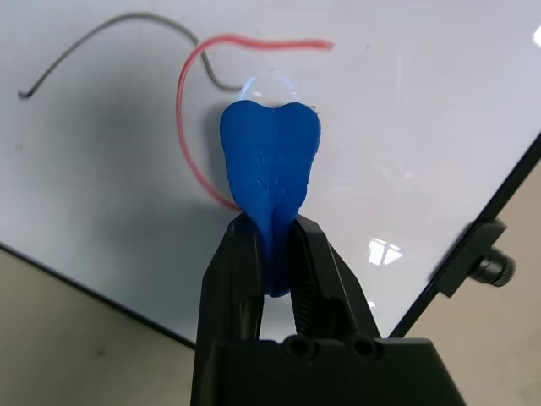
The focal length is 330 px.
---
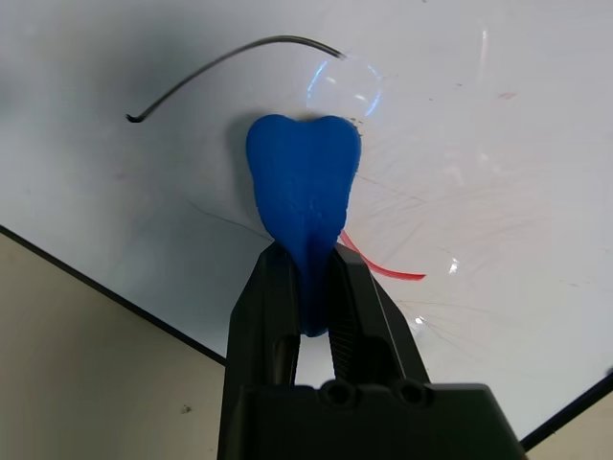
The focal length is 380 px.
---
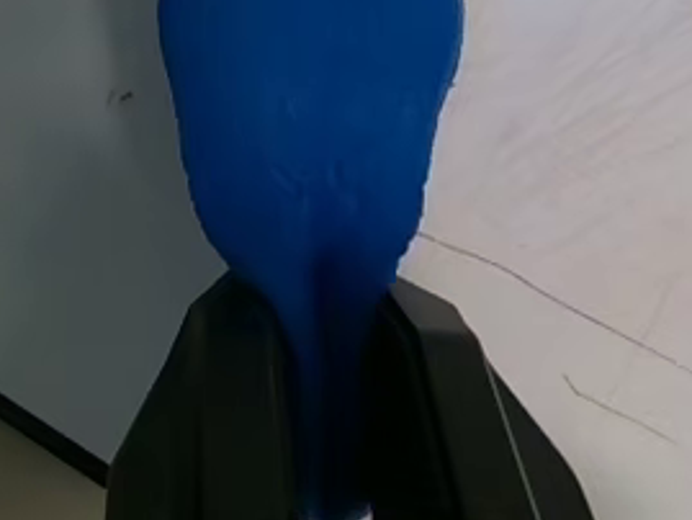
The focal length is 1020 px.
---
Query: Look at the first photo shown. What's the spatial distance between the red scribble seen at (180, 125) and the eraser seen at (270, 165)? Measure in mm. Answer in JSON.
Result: {"answer_mm": 52}
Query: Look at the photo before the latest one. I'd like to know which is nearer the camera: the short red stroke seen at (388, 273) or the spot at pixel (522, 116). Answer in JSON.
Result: {"answer": "spot at pixel (522, 116)"}
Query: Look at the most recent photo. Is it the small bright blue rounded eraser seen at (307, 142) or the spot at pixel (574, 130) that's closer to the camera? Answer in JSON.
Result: {"answer": "small bright blue rounded eraser seen at (307, 142)"}
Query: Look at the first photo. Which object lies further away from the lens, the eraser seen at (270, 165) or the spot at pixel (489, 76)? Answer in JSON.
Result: {"answer": "spot at pixel (489, 76)"}
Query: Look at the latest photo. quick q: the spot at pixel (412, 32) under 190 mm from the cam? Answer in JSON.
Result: {"answer": true}
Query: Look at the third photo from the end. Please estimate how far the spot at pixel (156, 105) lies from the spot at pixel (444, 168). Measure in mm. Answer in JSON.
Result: {"answer_mm": 133}
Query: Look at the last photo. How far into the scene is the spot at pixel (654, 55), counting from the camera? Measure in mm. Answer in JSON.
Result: {"answer_mm": 132}
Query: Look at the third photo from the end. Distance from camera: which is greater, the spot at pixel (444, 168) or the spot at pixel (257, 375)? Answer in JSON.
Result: {"answer": "spot at pixel (444, 168)"}
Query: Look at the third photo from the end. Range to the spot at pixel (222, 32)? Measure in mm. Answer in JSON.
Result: {"answer_mm": 136}
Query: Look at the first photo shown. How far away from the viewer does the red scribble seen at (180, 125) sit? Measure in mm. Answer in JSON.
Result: {"answer_mm": 147}
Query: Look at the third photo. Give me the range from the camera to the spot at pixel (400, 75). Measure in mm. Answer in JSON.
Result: {"answer_mm": 112}
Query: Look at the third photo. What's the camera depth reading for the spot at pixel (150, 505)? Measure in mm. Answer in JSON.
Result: {"answer_mm": 86}
